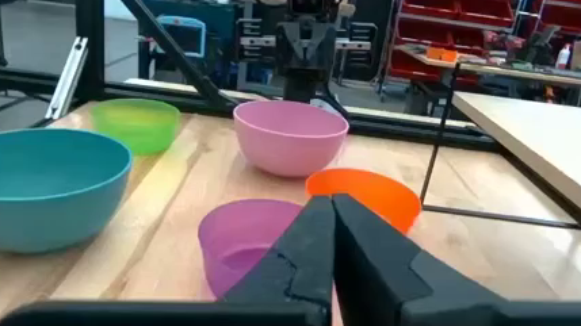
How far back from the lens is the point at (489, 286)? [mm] 399 mm
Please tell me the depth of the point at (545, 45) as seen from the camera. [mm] 3035 mm
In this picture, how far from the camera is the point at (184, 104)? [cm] 72.6 cm
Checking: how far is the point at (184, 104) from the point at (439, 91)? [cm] 257.0 cm
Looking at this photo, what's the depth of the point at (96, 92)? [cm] 72.0 cm
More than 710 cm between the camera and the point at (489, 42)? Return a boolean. false
